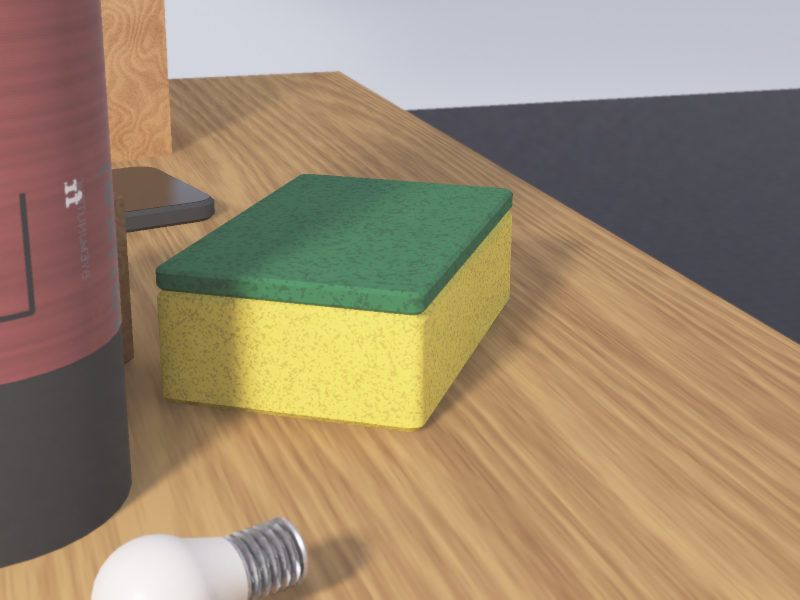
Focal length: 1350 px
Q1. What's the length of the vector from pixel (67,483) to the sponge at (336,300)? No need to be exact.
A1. Roughly 84mm.

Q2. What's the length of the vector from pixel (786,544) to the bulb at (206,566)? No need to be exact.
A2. Roughly 126mm.

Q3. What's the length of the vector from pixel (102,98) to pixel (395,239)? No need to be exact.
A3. Roughly 114mm.

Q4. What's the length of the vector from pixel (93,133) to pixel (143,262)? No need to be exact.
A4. Roughly 208mm.

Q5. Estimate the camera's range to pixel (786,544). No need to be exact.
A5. Pixel (786,544) sits about 288mm away.

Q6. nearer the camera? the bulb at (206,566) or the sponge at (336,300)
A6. The bulb is closer to the camera.

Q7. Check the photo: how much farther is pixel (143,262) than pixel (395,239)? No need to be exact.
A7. by 106mm

